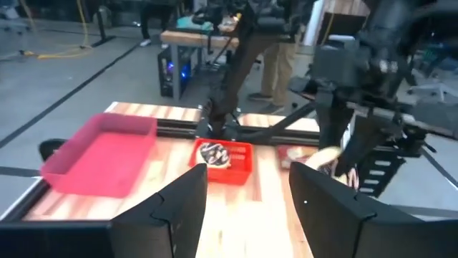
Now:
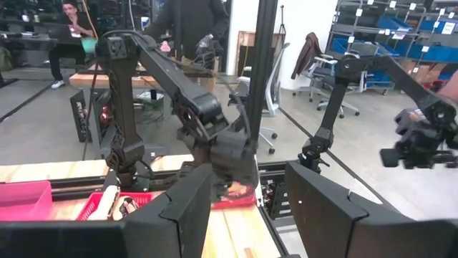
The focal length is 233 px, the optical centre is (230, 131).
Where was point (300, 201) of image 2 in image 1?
on the gripper
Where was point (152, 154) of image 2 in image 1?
[238, 110]
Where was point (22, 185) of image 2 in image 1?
[135, 118]
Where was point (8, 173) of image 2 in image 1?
[122, 108]
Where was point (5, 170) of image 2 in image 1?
[119, 105]
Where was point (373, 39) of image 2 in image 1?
out of view
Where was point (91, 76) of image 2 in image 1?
[181, 33]
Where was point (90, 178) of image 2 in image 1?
[184, 122]
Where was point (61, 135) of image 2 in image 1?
[146, 88]
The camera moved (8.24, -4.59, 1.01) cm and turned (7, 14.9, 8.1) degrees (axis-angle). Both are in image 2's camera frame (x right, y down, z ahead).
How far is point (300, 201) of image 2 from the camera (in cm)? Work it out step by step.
In image 1: it moves with the camera, so can't triangulate
Estimated depth ≈ 8.9 cm
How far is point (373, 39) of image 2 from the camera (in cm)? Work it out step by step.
In image 1: out of view, so can't triangulate
Estimated depth ≈ 460.4 cm
